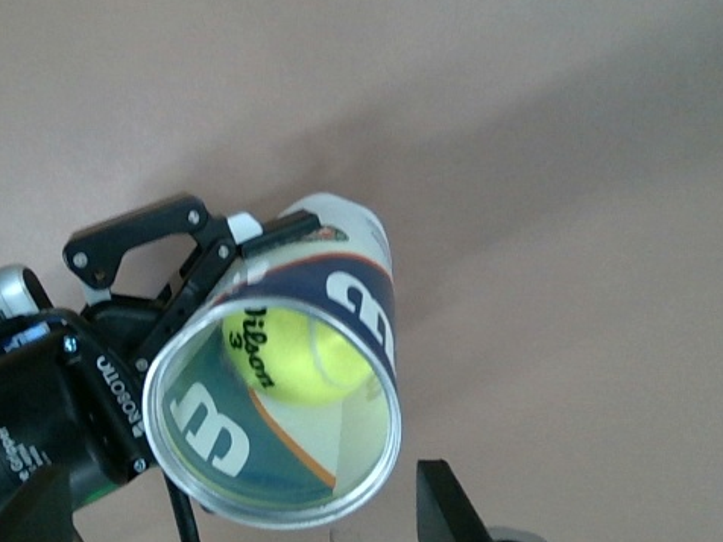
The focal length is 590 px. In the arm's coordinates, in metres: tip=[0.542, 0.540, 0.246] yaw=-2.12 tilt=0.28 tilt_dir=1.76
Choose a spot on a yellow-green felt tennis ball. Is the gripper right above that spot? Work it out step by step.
Yellow-green felt tennis ball: pixel (303, 354)
Where the gripper would land: (290, 359)
Gap right in the image ≈ 0.004 m
Gap up in the image ≈ 0.003 m
Image right, in the arm's axes = (cos(yaw), sin(yaw)) = (cos(-2.12), sin(-2.12)) = (-0.522, -0.853)
Image up, in the arm's axes = (-sin(yaw), cos(yaw)) = (0.853, -0.522)
Move = gap right × image right + gap up × image up = 0.004 × (-0.522, -0.853) + 0.003 × (0.853, -0.522) = (0.000, -0.005) m
Goal = tip + move = (0.542, 0.540) + (0.000, -0.005) = (0.542, 0.535) m
Length of the move = √(0.000² + (-0.005)²) = 0.005 m
Lined up (within 0.02 m)? 0.005 < 0.02, so yes
